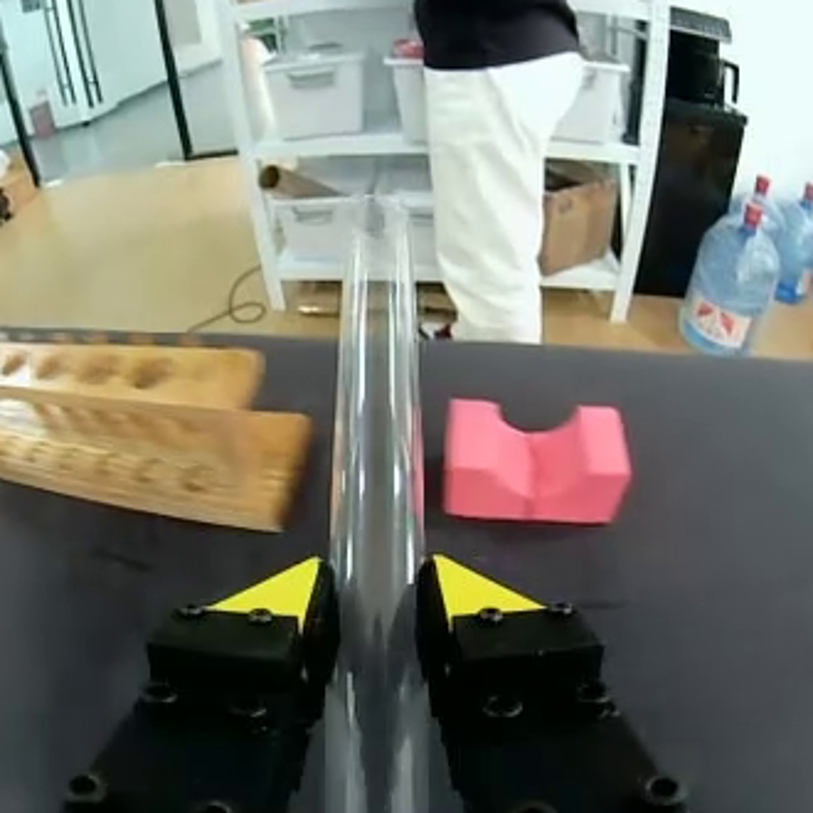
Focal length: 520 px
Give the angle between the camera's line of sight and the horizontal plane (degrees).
~44 deg.
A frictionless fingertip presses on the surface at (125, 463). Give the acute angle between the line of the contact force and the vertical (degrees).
~10 deg.
